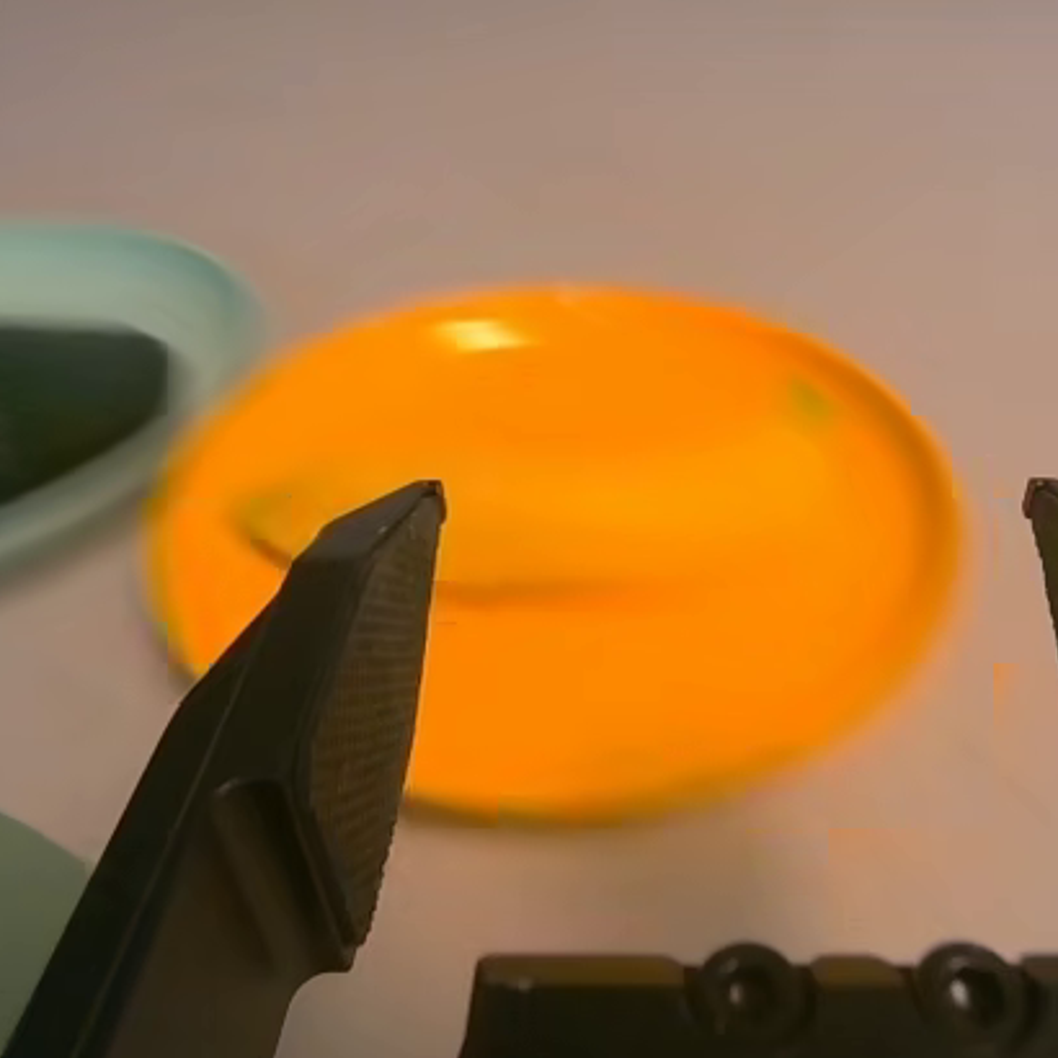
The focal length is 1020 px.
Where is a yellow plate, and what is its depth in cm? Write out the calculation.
Location: (700, 553)
Edges: (150, 553), (958, 553)
Size in pixels = 958 − 150 = 808 px
Physical size ≈ 19.0 cm
Distance = focal length × physical size / size in pixels = 1020 × 19.0 / 808 = 24.0 cm
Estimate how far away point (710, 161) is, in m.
0.452
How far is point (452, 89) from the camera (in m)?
0.517
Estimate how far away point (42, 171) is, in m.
0.427
